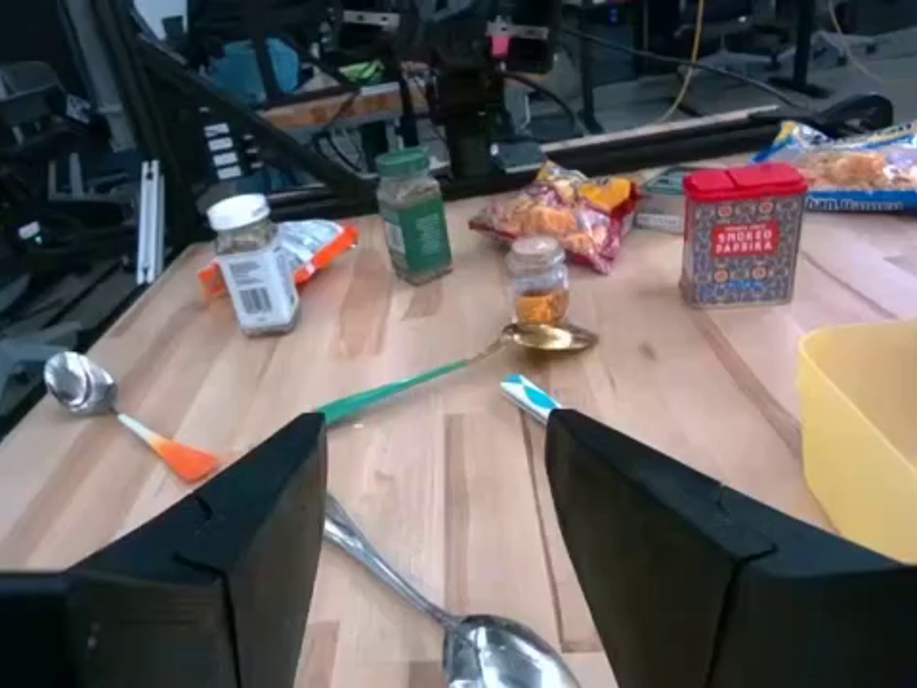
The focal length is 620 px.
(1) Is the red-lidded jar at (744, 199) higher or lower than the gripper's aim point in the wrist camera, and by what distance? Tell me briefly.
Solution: 0.3 centimetres up relative to the gripper axis.
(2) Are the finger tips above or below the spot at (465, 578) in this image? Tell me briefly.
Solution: The finger tips appear above the spot at (465, 578) in the image.
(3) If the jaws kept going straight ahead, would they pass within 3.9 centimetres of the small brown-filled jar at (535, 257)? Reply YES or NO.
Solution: NO
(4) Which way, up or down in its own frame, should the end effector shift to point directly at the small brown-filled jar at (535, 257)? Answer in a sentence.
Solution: Move the gripper down.
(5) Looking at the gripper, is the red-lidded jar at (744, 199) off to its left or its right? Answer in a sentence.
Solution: I'm going with right.
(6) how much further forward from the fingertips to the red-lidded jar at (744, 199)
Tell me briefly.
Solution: Close to 28.5 centimetres.
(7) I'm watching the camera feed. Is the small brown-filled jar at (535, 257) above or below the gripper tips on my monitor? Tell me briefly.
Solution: In the photo, the small brown-filled jar at (535, 257) is above the gripper tips.
